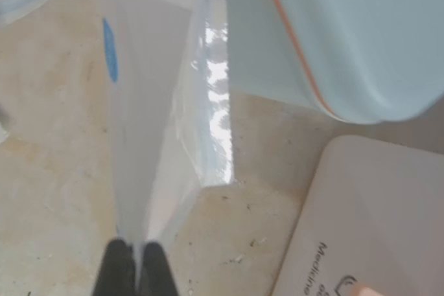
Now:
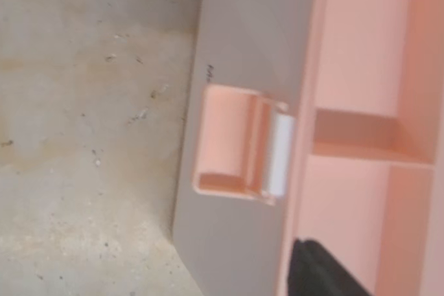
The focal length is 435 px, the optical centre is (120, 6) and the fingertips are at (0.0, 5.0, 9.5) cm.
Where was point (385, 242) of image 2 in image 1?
out of view
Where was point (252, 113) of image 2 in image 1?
out of view
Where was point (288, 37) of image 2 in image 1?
[437, 266]
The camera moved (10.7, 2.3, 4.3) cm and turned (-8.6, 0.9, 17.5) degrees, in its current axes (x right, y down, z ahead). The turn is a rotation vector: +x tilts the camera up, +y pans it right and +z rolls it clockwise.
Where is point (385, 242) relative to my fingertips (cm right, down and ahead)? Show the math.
Same point in image 1: out of view, so can't triangulate
Depth ≈ 22.9 cm
Right of the camera ≈ 13.9 cm
Down from the camera ≈ 11.6 cm
From the fingertips = (right, down, depth) − fingertips = (13.9, 11.6, 22.9) − (0.0, 5.0, 9.5) = (13.9, 6.6, 13.4) cm
Between the fingers? no
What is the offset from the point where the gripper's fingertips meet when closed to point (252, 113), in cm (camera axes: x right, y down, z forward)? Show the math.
Same point in image 1: out of view, so can't triangulate
Depth ≈ 19.6 cm
Right of the camera ≈ 5.9 cm
Down from the camera ≈ 4.5 cm
From the fingertips = (right, down, depth) − fingertips = (5.9, 4.5, 19.6) − (0.0, 5.0, 9.5) = (5.9, -0.5, 10.1) cm
Between the fingers? no
